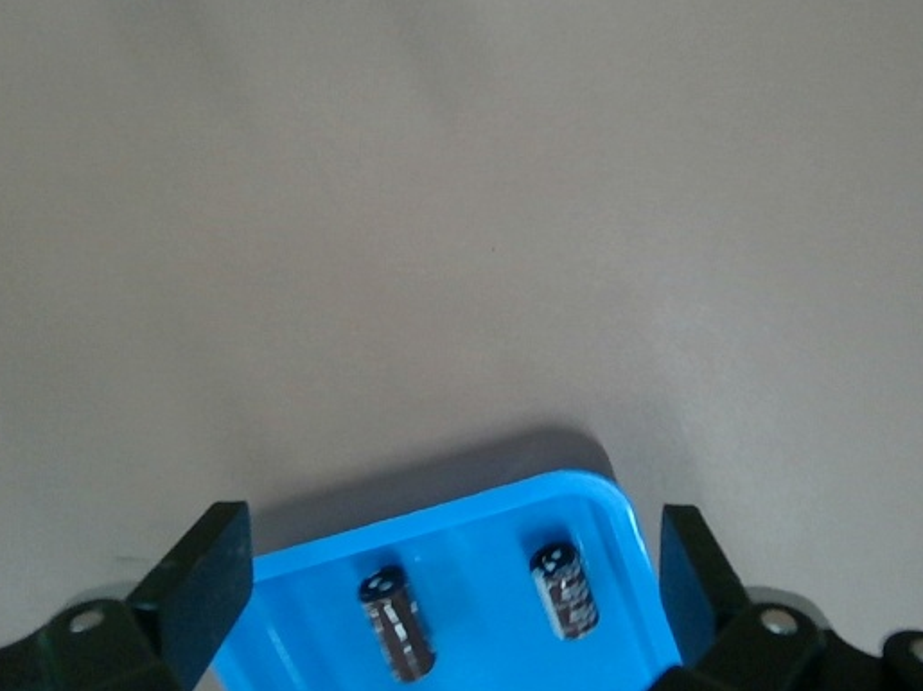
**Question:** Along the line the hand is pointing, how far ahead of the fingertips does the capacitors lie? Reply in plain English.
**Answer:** Around 22.4 centimeters forward.

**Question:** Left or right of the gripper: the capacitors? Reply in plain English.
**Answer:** Left, no doubt.

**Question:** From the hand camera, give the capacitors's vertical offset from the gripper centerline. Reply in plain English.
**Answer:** Move 15.9 centimeters down.

